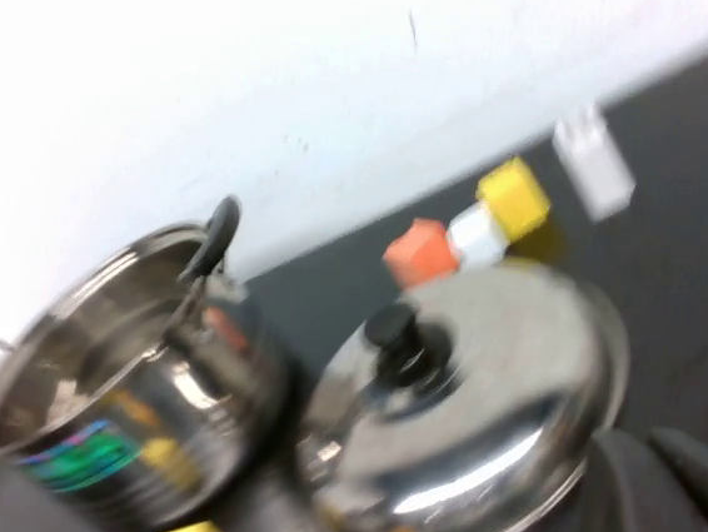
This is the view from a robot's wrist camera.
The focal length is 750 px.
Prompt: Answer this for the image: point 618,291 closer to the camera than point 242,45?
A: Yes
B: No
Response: A

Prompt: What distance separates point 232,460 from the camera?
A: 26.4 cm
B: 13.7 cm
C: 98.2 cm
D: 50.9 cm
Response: D

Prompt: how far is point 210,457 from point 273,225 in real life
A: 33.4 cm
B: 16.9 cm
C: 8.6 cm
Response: A

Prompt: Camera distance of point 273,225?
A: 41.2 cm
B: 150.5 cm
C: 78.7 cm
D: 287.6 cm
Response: C

